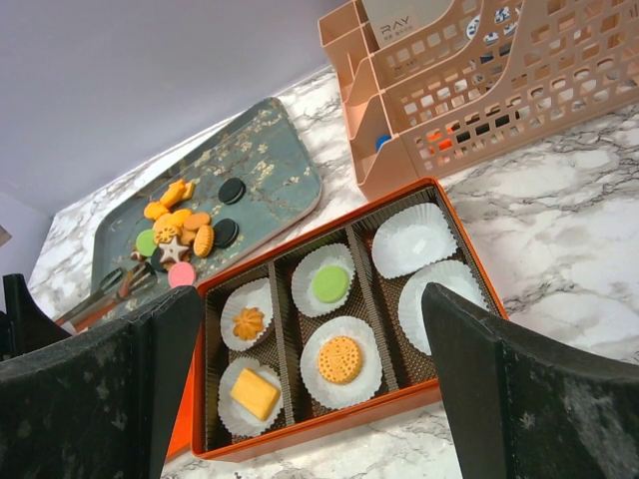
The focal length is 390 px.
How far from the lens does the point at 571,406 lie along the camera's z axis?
5.8cm

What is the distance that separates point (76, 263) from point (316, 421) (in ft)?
2.202

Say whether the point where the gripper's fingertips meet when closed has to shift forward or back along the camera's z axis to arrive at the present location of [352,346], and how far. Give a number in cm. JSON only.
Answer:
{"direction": "forward", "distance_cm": 25.0}

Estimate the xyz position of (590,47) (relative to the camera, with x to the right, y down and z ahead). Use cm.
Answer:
(24.1, -17.5, 34.7)

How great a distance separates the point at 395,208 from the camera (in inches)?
16.89

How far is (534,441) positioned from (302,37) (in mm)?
710

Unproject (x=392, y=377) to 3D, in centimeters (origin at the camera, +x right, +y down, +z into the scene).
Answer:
(6.0, 11.6, 33.4)

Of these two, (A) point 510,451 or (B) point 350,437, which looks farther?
(B) point 350,437

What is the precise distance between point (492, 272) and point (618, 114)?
21.7 cm

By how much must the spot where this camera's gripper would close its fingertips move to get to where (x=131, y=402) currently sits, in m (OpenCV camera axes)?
(-0.042, 0.021, -0.051)

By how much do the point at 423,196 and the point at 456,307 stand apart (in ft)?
1.064

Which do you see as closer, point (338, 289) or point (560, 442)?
point (560, 442)

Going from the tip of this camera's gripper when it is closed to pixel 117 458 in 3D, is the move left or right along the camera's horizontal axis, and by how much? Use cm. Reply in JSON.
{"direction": "left", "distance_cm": 4.3}

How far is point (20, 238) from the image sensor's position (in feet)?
2.951

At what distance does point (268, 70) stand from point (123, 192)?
0.409 meters

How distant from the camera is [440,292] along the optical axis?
12.8 cm

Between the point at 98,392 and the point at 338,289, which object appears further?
the point at 338,289

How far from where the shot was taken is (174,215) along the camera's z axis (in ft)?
2.109

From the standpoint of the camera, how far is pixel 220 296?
0.504 m

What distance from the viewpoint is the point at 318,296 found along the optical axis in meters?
0.454

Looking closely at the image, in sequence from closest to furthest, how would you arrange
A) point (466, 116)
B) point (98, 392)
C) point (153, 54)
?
point (98, 392) < point (466, 116) < point (153, 54)

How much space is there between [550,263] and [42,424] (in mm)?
395

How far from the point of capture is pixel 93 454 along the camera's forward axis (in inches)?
3.23

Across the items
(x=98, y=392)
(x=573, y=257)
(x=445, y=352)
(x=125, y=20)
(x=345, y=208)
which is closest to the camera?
(x=98, y=392)

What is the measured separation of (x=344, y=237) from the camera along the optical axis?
0.452 meters

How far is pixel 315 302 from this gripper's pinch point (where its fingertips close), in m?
0.311

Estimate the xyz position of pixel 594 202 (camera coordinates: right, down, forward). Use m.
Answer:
(0.261, -0.039, 0.371)
